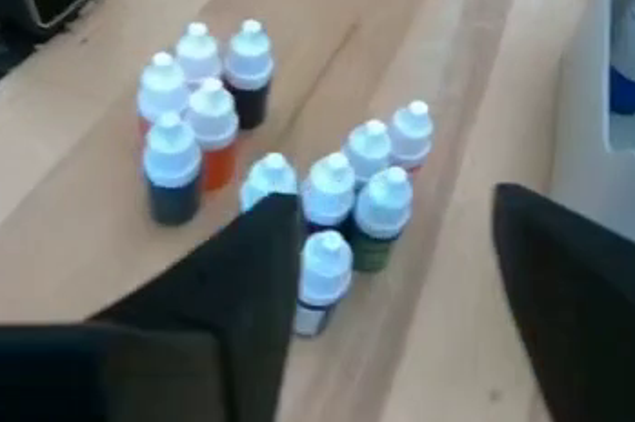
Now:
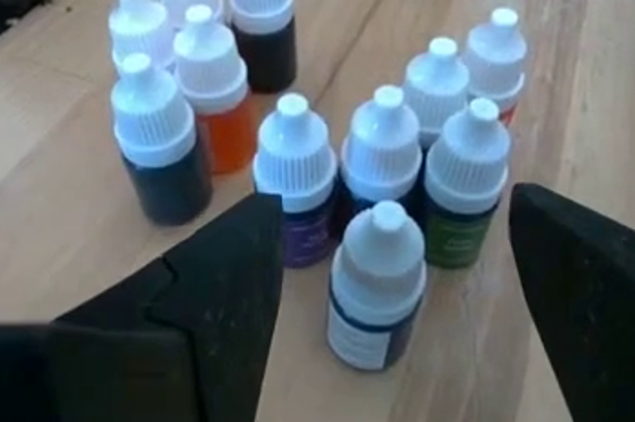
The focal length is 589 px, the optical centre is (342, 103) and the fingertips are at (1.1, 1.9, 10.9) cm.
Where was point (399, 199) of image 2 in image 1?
[337, 225]
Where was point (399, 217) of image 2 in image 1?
[338, 242]
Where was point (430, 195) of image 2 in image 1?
[357, 224]
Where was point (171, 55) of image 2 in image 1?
[185, 105]
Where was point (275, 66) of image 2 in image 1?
[253, 110]
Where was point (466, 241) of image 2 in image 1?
[377, 255]
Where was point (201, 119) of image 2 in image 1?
[204, 154]
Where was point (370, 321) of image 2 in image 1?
[311, 302]
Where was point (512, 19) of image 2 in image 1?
[424, 109]
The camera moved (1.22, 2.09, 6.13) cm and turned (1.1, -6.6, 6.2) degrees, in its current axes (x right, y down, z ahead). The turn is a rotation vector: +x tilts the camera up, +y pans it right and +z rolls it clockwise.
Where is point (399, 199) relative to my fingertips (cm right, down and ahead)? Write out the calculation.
Match in image 1: (337, 225)
Lens distortion: small
Corrected for the turn = (337, 225) rotated by (-1.1, 6.6, -6.2) degrees = (419, 234)
Parallax in y = 234 - 199 = 35 px
Pixels from centre = 234 - 103 = 131 px
Depth = (focal length * move down - pixels from centre * move ahead) / parallax = (589 * 2.09 - 131 * 6.13) / 35 = (1231.01 - 803.03) / 35 = 427.98 / 35 = 12.2 cm
Right of the camera = (x - centre x) * depth / focal length = (399 - 342) * 12.2 / 589 = 1.2 cm
Down from the camera = (y - centre y) * depth / focal length = (199 - 103) * 12.2 / 589 = 2.0 cm
From the fingertips = (right, down, depth) - fingertips = (1.2, 2.0, 12.2) - (1.1, 1.9, 10.9) = (0.1, 0.1, 1.3) cm
Between the fingers? maybe
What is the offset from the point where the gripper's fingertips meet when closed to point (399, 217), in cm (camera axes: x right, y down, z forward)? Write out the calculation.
Match in image 1: (338, 242)
Lens distortion: small
Corrected for the turn = (338, 242) rotated by (-1.1, 6.6, -6.2) degrees = (422, 251)
Parallax in y = 251 - 217 = 34 px
Pixels from centre = 251 - 103 = 148 px
Depth = (focal length * move down - pixels from centre * move ahead) / parallax = (589 * 2.09 - 148 * 6.13) / 34 = (1231.01 - 907.24) / 34 = 323.77 / 34 = 9.5 cm
Right of the camera = (x - centre x) * depth / focal length = (399 - 342) * 9.5 / 589 = 0.9 cm
Down from the camera = (y - centre y) * depth / focal length = (217 - 103) * 9.5 / 589 = 1.8 cm
From the fingertips = (right, down, depth) - fingertips = (0.9, 1.8, 9.5) - (1.1, 1.9, 10.9) = (-0.2, -0.1, -1.4) cm
Between the fingers? yes
